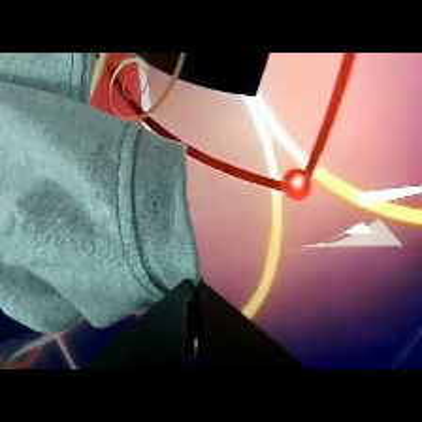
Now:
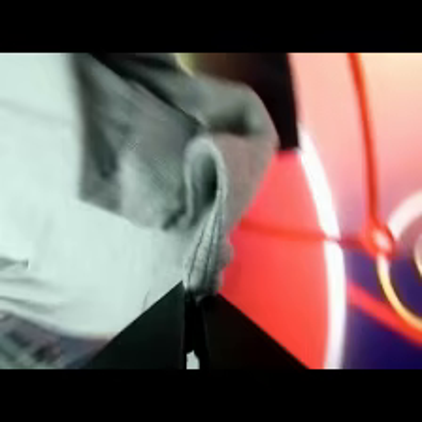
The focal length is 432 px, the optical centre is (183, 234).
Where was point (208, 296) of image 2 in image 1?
on the gripper
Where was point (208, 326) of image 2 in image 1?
on the gripper
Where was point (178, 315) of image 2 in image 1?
on the gripper
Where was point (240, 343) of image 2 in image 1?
on the gripper
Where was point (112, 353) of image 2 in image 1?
on the gripper
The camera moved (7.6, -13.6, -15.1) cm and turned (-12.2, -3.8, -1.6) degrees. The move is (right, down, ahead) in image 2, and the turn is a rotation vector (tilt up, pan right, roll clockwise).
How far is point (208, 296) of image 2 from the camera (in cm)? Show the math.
Same point in image 1: it moves with the camera, so can't triangulate
Depth: about 14.3 cm
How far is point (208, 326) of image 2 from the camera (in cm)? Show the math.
Same point in image 1: it moves with the camera, so can't triangulate
Depth: about 12.2 cm
